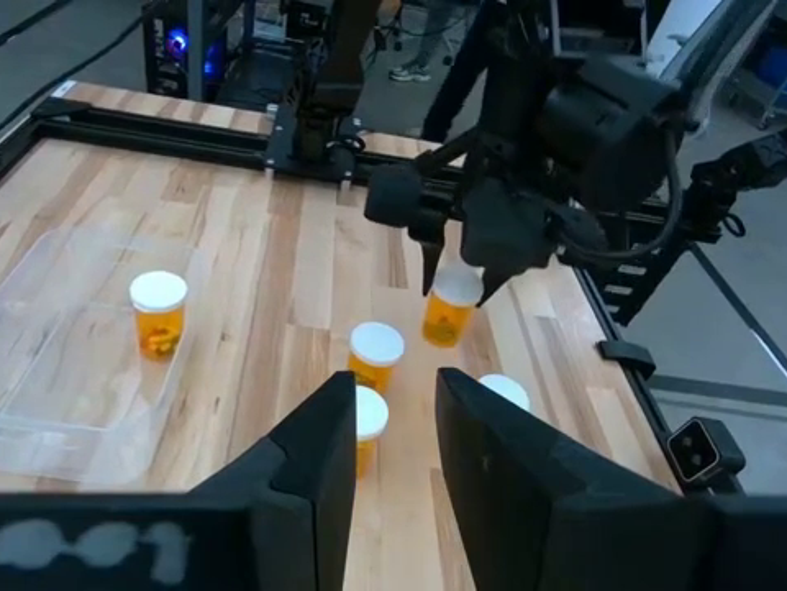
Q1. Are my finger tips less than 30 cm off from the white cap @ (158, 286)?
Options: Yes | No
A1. No

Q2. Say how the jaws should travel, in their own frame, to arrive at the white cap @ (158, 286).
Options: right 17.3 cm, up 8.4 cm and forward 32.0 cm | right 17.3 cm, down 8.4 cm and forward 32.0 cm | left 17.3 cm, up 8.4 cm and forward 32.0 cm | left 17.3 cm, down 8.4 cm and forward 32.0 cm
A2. left 17.3 cm, down 8.4 cm and forward 32.0 cm

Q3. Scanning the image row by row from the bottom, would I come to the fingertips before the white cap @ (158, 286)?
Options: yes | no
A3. yes

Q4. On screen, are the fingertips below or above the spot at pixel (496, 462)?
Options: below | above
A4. above

